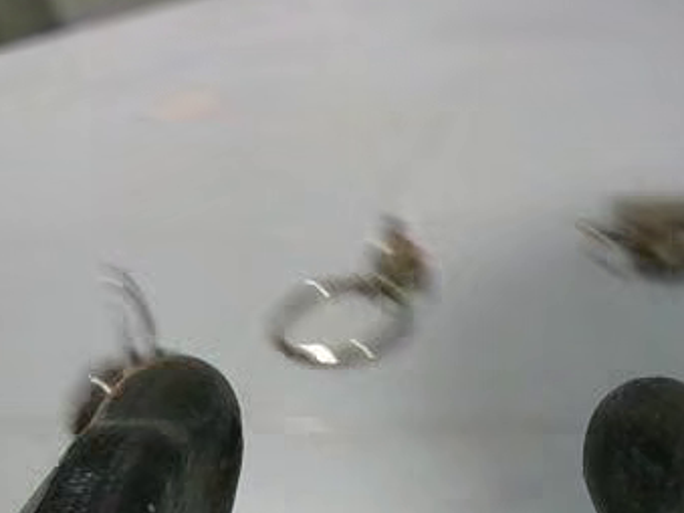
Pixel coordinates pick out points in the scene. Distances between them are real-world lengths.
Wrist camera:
<question>How far would I have to move to get from pixel <237, 338> to pixel <51, 419> in a straight line? Reply in plain English.</question>
<answer>Approximately 6 cm.</answer>
<question>Where along the depth axis is pixel <237, 338>, counting from the camera? Reply in plain English.</question>
<answer>Somewhere near 26 cm.</answer>
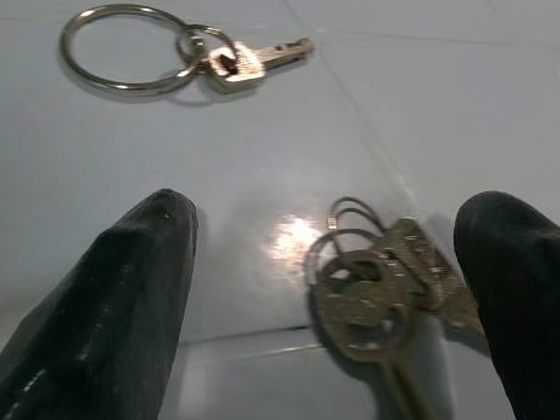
<question>How far would I have to move to get from pixel <301, 70> to pixel <252, 381> in a straight line? Reply in plain English.</question>
<answer>Approximately 11 cm.</answer>
<question>Where along the depth axis is pixel <434, 318>, counting from the camera? Reply in plain English.</question>
<answer>Somewhere near 12 cm.</answer>
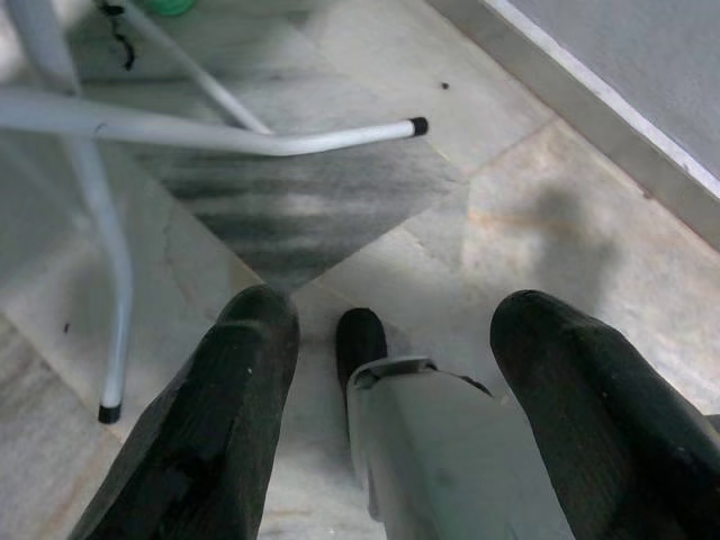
<question>How far would I have to move to get from pixel <46, 298> to pixel <387, 25> in a straight line? Reply in plain English.</question>
<answer>Approximately 67 cm.</answer>
<question>Where along the depth axis is pixel <52, 469>, counting from the camera? Reply in plain English.</question>
<answer>Somewhere near 63 cm.</answer>
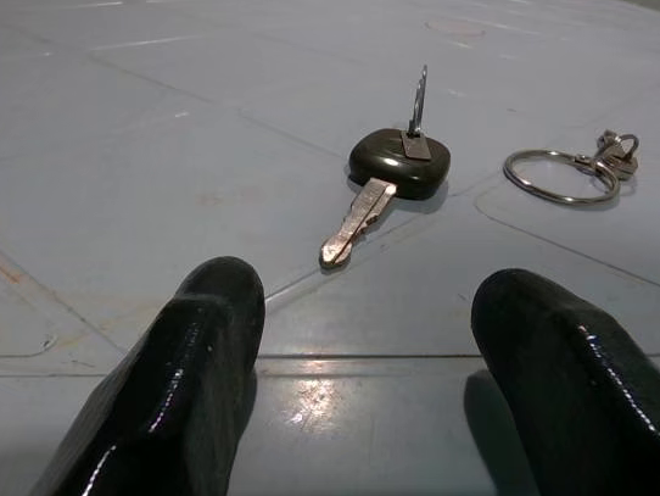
<question>How far would I have to move to get from pixel <541, 333> to pixel <484, 83> in a straight line? Reply in plain English.</question>
<answer>Approximately 27 cm.</answer>
<question>Where along the depth axis is pixel <541, 333>, counting from the camera? Reply in plain English.</question>
<answer>Somewhere near 8 cm.</answer>
